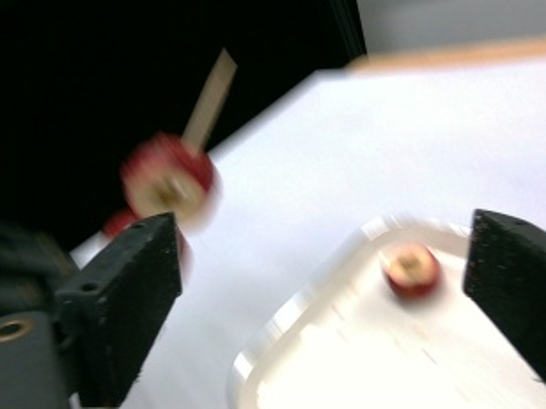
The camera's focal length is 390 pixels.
the loose fruit at 412,268 camera range (m)	0.20
the surface at 245,303 camera depth (m)	0.27
range to the surface at 231,176 (m)	0.47
d(the surface at 210,321, the loose fruit at 412,268) (m)	0.15
the surface at 369,114 / the surface at 245,303 distance (m)	0.27
distance from camera to the surface at 367,156 (m)	0.36
the surface at 410,393 to the surface at 231,176 straight line (m)	0.34
camera range to the surface at 210,321 (m)	0.27
